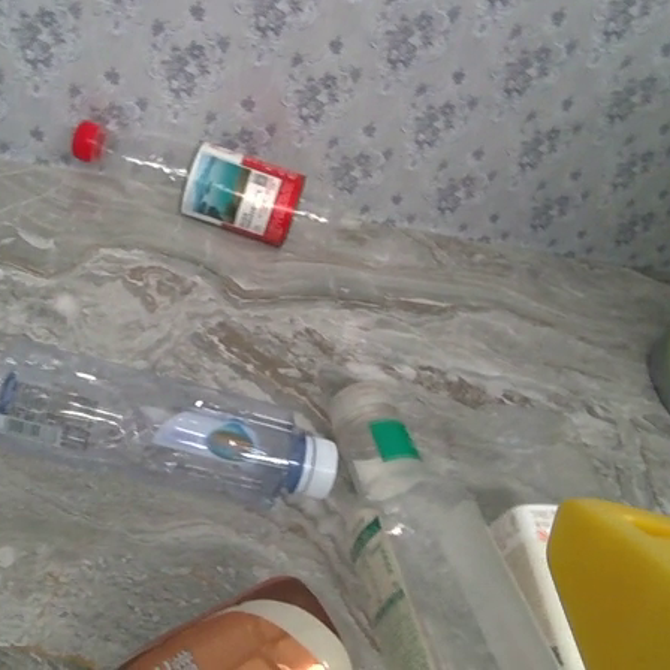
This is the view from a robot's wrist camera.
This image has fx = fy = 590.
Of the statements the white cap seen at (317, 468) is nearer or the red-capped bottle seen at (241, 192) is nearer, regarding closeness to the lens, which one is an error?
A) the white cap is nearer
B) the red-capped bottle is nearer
B) the red-capped bottle is nearer
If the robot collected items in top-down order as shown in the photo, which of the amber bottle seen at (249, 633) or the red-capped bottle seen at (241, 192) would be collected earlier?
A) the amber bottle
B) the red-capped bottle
B) the red-capped bottle
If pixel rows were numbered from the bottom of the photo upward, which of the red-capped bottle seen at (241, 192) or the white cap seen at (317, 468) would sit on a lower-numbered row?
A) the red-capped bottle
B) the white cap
B) the white cap
